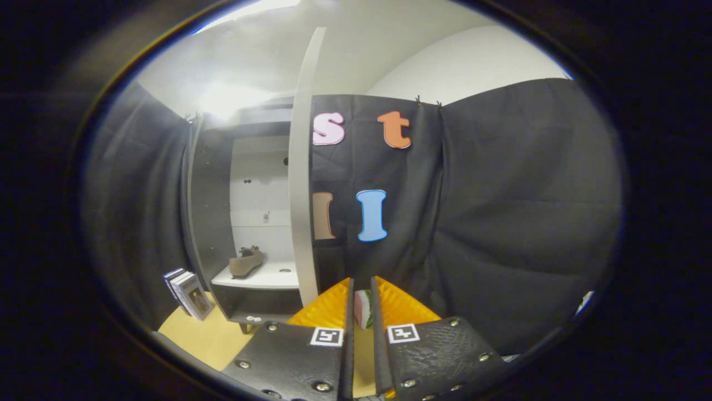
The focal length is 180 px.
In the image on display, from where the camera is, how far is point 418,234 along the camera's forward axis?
103.1 centimetres

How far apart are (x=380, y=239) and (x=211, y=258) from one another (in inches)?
32.49

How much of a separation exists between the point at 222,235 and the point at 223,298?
270 mm

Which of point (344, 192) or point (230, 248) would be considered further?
point (344, 192)

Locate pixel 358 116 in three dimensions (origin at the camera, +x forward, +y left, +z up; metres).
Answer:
(0.918, 0.012, 0.592)

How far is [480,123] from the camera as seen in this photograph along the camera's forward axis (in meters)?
0.714

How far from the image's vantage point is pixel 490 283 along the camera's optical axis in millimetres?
632

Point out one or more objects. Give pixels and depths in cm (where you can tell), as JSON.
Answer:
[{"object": "light wood floor", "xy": [208, 337]}, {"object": "white shelf", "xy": [267, 277], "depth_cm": 50.5}]

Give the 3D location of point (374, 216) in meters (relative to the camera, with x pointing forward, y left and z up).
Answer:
(0.970, -0.075, -0.053)

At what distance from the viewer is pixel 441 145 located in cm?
97.9

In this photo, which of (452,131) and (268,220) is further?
(452,131)

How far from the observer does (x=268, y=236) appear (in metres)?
0.648

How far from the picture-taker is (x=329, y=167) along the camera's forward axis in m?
0.919

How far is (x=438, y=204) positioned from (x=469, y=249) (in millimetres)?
361

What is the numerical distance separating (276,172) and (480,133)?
997mm

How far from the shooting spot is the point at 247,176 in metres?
0.616

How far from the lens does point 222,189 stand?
55.7 centimetres

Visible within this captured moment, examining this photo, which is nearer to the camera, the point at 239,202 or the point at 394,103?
the point at 239,202
